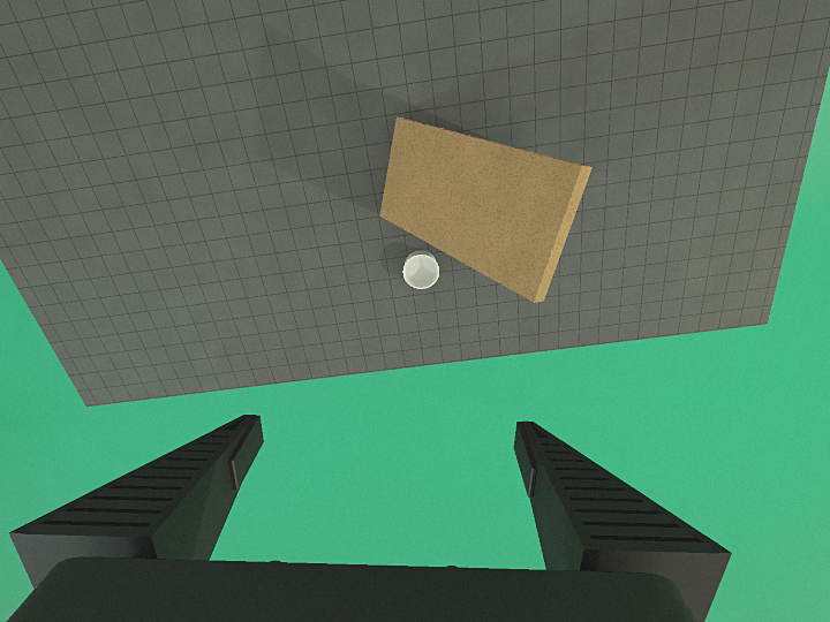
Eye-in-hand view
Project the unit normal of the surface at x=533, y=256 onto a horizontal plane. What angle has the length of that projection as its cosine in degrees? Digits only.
37
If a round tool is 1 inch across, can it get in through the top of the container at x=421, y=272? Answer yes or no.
yes
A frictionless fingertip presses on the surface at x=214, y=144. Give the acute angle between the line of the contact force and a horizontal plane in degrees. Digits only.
90
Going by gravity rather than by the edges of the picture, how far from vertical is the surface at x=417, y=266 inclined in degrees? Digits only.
90
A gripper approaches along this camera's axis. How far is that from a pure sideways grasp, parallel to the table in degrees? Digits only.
65
